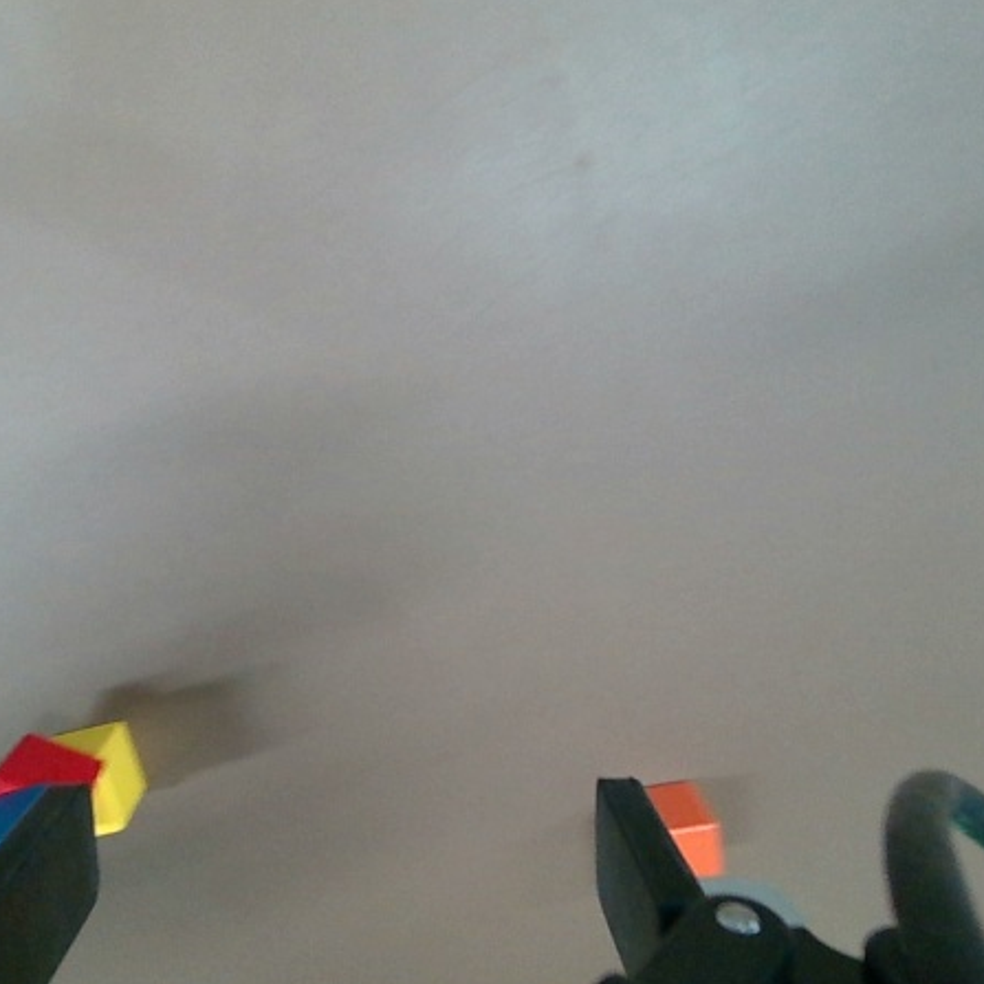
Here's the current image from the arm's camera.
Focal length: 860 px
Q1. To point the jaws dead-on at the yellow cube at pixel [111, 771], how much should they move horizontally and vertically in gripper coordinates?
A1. left by 6.4 in / down by 6.1 in

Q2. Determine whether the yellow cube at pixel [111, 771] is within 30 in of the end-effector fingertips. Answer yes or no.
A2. yes

